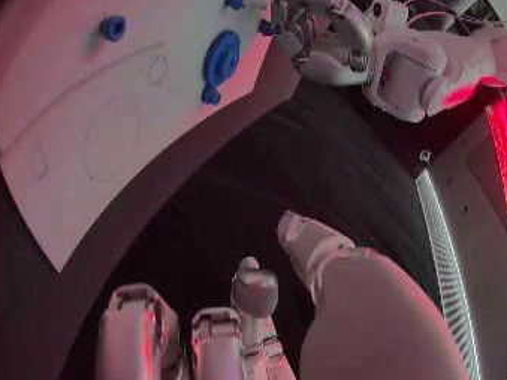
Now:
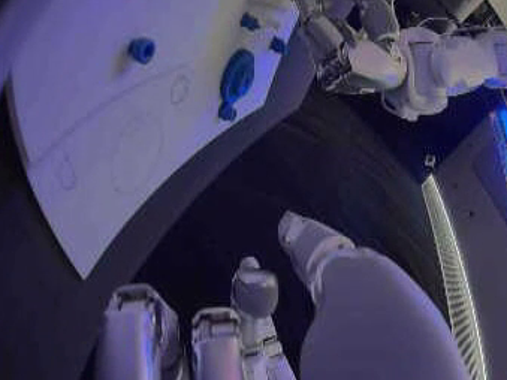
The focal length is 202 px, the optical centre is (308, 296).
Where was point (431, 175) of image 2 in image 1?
[425, 170]
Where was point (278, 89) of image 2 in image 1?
[269, 75]
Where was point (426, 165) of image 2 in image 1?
[421, 159]
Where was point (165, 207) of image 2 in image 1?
[145, 196]
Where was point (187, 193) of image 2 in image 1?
[170, 182]
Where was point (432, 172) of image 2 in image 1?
[427, 167]
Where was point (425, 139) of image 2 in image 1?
[420, 135]
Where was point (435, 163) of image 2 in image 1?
[430, 158]
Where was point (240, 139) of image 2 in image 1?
[227, 127]
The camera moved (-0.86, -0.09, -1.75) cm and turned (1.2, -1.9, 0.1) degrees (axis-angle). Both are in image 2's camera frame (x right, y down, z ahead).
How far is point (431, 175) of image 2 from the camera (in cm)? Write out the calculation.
Match in image 1: (425, 170)
Lens distortion: too large to triangulate
Depth ~ 241.6 cm
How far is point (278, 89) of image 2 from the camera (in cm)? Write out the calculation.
Match in image 1: (269, 75)
Lens distortion: too large to triangulate
Depth ~ 36.3 cm
